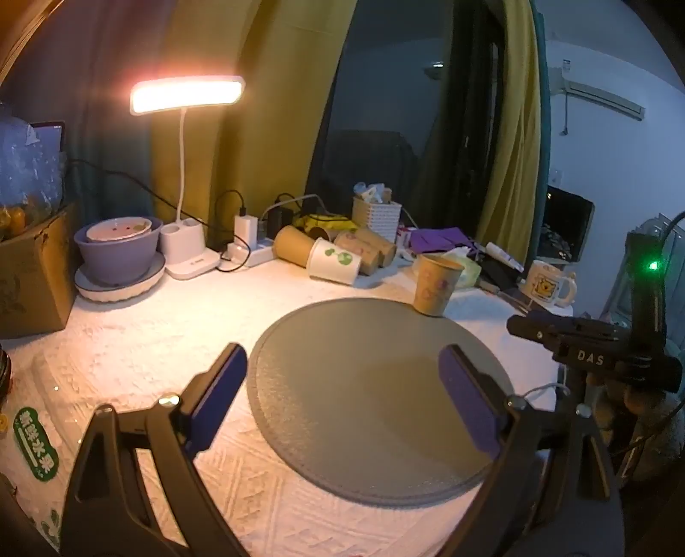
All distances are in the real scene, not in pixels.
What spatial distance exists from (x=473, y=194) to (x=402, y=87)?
1.970 feet

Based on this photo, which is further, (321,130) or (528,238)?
(528,238)

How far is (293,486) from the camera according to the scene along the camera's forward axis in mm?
145

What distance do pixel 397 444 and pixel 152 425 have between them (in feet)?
0.643

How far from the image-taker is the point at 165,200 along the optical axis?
37.7cm

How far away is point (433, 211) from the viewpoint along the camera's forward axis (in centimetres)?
127.4

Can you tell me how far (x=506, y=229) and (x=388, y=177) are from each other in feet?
2.081

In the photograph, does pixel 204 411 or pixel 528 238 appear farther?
pixel 528 238

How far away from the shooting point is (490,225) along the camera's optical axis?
1096 mm

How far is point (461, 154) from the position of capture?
1.062 metres

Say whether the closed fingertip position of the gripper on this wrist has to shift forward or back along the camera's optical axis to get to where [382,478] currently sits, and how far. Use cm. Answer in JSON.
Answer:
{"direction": "forward", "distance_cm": 2.7}

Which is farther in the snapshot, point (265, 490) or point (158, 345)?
point (158, 345)

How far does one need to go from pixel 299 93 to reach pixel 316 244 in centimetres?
30.1

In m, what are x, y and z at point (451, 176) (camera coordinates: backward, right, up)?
(-1.153, 0.557, 0.516)

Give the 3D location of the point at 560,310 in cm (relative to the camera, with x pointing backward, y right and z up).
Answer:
(-46.1, 52.5, -7.3)

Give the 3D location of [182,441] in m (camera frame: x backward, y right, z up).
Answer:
(-0.055, -0.045, -0.046)

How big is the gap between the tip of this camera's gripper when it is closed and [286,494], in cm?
12.3

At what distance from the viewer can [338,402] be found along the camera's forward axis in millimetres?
226

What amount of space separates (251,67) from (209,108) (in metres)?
0.111

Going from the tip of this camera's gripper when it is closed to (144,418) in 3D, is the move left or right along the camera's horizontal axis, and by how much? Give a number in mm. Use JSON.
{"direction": "left", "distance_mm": 62}

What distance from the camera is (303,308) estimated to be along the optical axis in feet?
1.189

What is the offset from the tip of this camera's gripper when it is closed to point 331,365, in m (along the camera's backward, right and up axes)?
(-0.141, -0.009, -0.056)

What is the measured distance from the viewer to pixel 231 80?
0.241 metres

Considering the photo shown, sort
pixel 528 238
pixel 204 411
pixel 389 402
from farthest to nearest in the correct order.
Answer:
pixel 528 238, pixel 389 402, pixel 204 411

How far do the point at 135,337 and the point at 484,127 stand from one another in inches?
57.29

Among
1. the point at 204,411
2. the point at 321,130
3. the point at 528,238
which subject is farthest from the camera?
the point at 528,238

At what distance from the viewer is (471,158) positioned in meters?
1.055
